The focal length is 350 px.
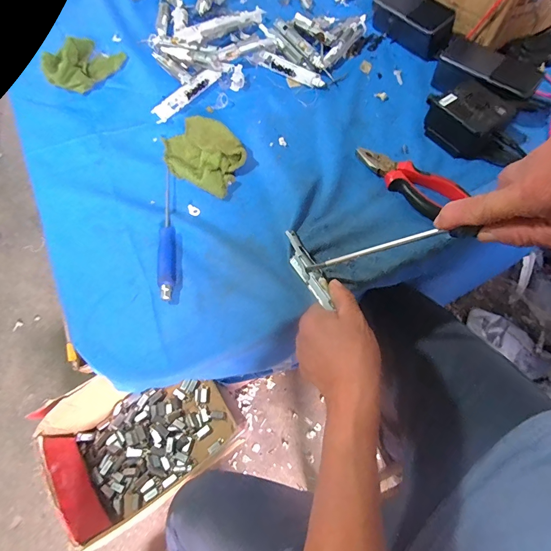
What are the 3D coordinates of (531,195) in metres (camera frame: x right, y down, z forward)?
(0.161, -0.050, 0.217)

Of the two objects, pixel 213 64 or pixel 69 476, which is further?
pixel 69 476

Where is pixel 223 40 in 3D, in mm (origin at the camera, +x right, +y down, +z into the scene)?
(-85, -385, 566)

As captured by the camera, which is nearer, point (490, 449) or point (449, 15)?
point (490, 449)

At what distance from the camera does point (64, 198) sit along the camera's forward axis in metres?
0.45

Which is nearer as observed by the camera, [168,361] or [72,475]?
[168,361]

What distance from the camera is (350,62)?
55.6 centimetres

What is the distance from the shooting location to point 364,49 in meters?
0.57

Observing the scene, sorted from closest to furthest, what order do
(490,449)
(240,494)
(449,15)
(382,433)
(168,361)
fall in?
(168,361), (490,449), (240,494), (449,15), (382,433)

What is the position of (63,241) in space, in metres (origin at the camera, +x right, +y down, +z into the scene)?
(-0.259, -0.041, 0.424)

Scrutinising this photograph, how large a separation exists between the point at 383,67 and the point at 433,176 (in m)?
0.23

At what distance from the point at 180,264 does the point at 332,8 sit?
0.55 m

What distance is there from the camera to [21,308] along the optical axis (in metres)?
1.07

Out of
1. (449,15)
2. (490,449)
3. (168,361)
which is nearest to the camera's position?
(168,361)

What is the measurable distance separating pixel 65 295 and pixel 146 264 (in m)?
0.10

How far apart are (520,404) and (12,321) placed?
1258mm

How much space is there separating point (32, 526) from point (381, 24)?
128.2 centimetres

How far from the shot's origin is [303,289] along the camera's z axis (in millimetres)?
383

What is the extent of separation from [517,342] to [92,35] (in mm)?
1199

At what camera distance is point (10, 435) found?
954 mm

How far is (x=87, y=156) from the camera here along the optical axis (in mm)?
481

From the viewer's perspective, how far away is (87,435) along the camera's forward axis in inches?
34.85

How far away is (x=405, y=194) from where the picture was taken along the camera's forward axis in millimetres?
429
